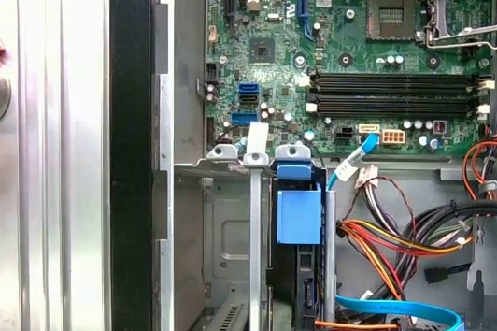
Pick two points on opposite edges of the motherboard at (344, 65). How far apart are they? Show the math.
Physical span ≈ 24.3 cm
Edge pixels: (206, 65), (490, 65)
Apparent span = 490 - 206 = 284 px
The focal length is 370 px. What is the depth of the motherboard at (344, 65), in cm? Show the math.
Depth = focal length * physical span / apparent span = 370 * 24.3 / 284 = 31.7 cm
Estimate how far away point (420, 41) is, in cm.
31.6
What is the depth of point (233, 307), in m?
0.32
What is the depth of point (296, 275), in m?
0.19
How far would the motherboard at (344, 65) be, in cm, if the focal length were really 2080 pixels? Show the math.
Depth = focal length * physical span / apparent span = 2080 * 24.3 / 284 = 178.0 cm
